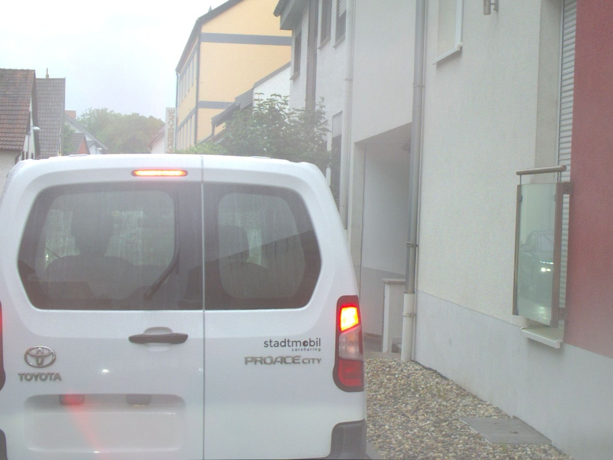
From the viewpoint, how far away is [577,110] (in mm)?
9196

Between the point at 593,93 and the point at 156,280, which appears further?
the point at 593,93

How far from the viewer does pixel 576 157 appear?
9.24 m

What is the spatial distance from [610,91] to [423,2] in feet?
23.1

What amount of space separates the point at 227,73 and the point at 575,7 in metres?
45.3

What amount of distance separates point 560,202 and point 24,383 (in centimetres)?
456

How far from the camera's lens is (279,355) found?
550cm

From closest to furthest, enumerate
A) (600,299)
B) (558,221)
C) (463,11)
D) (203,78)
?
1. (600,299)
2. (558,221)
3. (463,11)
4. (203,78)

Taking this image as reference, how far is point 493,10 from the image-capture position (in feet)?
36.9

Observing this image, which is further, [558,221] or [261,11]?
[261,11]

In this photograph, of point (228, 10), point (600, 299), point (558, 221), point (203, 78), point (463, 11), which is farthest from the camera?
point (203, 78)

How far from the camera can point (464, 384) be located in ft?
39.0

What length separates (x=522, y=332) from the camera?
32.3 ft

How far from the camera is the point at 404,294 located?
51.5 ft

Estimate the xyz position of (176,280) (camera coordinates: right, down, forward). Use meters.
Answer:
(-0.55, 0.21, 5.51)

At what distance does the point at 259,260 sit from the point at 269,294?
0.52ft

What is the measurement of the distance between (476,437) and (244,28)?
46.2 meters

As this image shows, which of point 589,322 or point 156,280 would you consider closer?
point 156,280

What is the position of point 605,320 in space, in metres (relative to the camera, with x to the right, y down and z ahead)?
(1.81, 0.54, 7.96)

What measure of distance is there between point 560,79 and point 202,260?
4619mm

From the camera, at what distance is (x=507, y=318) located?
409 inches

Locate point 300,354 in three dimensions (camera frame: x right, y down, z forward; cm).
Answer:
(-2, 52, 553)

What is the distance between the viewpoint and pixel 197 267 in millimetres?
5575
